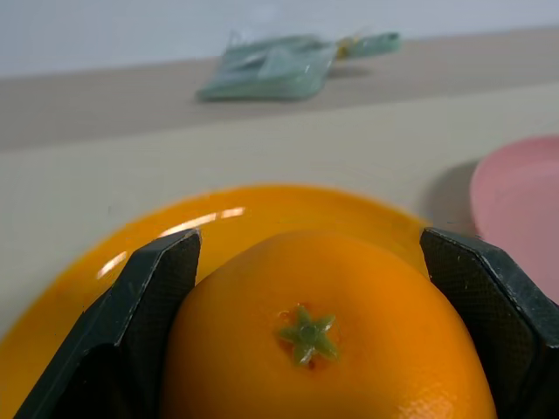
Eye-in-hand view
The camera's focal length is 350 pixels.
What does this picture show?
A black two-fingered gripper is around a round orange fruit, with a plate behind it on a pale surface.

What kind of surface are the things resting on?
A plain, pale, off-white surface

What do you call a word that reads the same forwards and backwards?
A palindrome

How far back from the lens is the surface at x=119, y=310 (cm)? A rough figure will do.
6

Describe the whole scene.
In the foreground, an orange fruit with a small green star-shaped stem sits between two dark gripper fingers, in front of a yellow-orange plate. A pink dish is partly visible at the right edge. Farther back on the pale surface lies a translucent greenish plastic bag, tied near one end.

